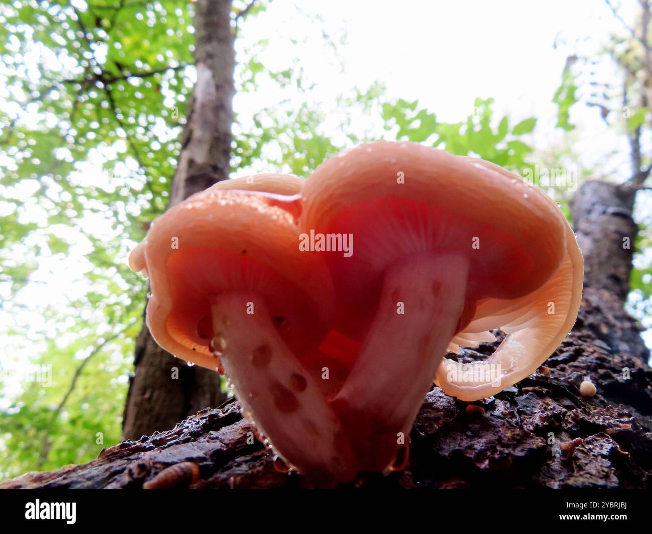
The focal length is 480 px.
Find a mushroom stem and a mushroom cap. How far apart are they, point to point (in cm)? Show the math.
Mushroom stem: pixel (401, 354), depth ~ 8.7 cm
Mushroom cap: pixel (429, 223), depth ~ 8.9 cm
Offset across the image ~ 2.4 cm
Depth offset = 8.9 - 8.7 = 0.2 cm
Total distance = sqrt(offset across the image**2 + depth offset**2) = sqrt(2.4**2 + 0.2**2) = 2.4 cm
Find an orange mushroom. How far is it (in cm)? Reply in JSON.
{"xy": [433, 278], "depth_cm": 9.1}
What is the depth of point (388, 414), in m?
0.084
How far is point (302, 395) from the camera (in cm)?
8.7
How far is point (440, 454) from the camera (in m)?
0.096
